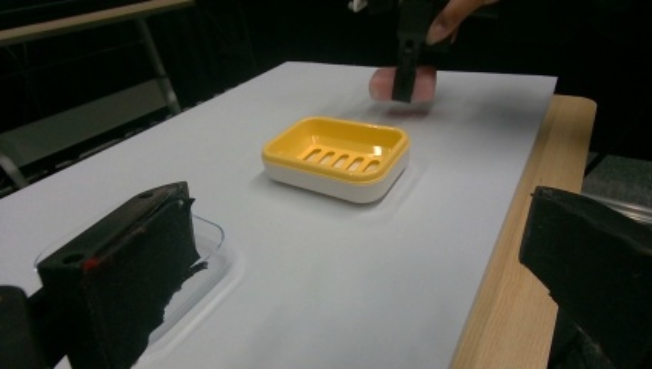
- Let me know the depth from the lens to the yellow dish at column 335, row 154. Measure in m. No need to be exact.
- Close to 0.36 m.
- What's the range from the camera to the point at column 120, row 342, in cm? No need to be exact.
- The point at column 120, row 342 sits about 6 cm away.
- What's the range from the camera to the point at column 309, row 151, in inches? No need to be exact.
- It's about 15 in away.
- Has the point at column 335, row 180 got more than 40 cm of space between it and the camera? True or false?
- False
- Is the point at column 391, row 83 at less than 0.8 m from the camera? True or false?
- True
